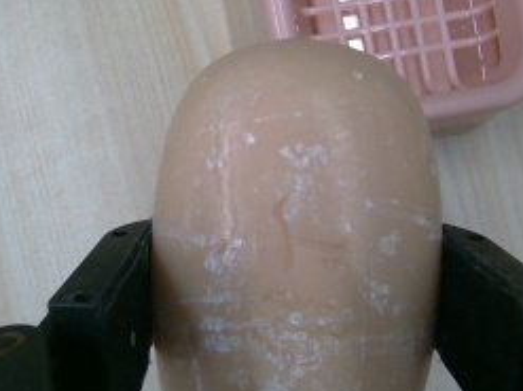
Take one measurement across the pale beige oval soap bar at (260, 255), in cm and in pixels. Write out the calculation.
Actual span ≈ 4.9 cm
Opposite edges: (153, 255), (437, 255)
Span in pixels = 437 - 153 = 284 px
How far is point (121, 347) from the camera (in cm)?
7.1
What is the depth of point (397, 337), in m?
0.074
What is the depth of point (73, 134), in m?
0.171
